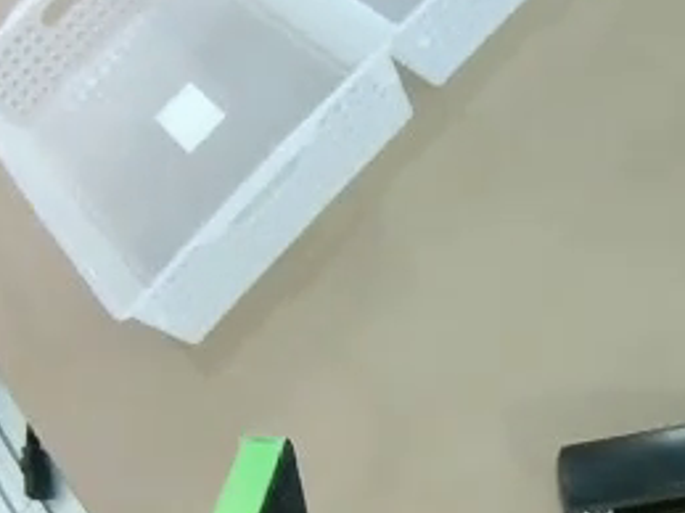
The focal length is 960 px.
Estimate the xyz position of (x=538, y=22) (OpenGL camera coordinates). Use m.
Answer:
(0.118, 0.144, -0.569)

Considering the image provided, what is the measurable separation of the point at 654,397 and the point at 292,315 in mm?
211

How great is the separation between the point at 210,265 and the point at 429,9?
0.186 meters

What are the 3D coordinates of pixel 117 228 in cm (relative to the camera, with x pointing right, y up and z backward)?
(-15.2, 1.7, -63.7)

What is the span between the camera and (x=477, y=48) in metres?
0.579

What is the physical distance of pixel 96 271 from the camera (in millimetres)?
540

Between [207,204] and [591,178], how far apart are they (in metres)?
0.244

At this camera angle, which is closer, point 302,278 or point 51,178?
point 302,278

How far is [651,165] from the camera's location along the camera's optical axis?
498 millimetres

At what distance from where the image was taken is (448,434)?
19.07 inches

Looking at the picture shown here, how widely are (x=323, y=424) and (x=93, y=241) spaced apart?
0.195 meters

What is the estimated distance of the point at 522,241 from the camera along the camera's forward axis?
20.15 inches

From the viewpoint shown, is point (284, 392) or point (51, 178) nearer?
point (284, 392)

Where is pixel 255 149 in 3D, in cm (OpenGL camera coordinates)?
(-5.7, 6.8, -61.3)

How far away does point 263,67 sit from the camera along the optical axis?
2.112 feet

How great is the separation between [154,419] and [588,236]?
274 millimetres

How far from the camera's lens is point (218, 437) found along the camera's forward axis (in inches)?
21.28

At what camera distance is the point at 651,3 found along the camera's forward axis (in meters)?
0.541

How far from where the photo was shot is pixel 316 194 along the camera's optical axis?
55.9 cm

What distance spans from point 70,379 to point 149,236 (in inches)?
4.17
